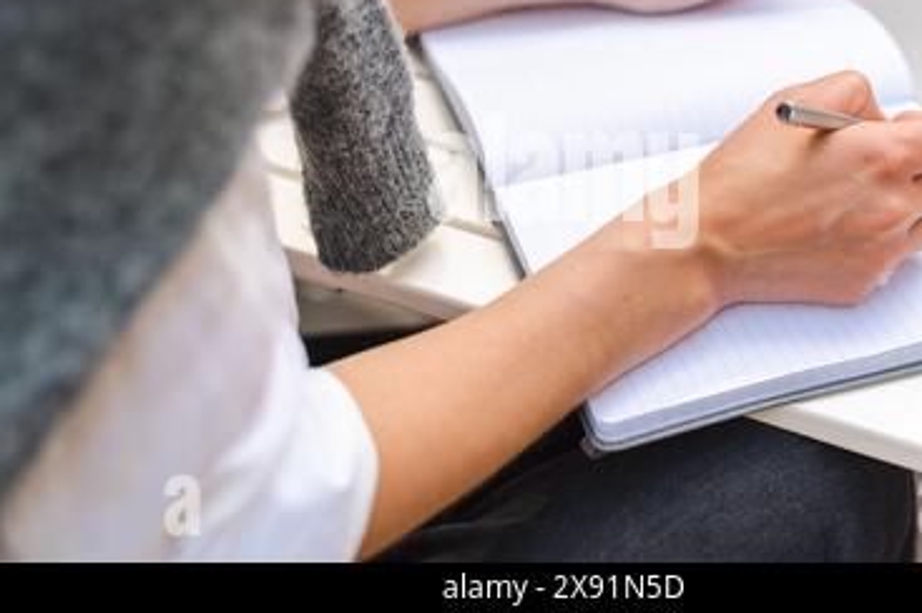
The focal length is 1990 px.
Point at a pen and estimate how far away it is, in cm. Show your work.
Location: (815, 116)
Edges: (777, 111), (860, 121)
Size in the image = √((860 − 777)² + (121 − 111)²) = 84 px
Actual size ≈ 3.4 cm
Distance = focal length × actual size / size in the image = 1990 × 3.4 / 84 = 80.5 cm
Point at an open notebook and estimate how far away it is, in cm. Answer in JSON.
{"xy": [659, 126], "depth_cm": 89.7}
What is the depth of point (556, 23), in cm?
96.2
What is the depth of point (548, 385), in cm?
78.8
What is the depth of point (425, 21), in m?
0.955
